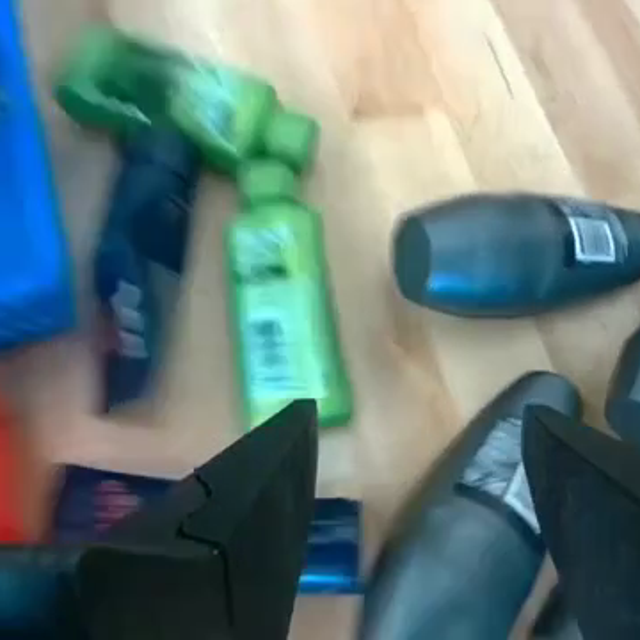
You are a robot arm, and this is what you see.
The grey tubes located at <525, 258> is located 105mm from the end effector's fingertips.
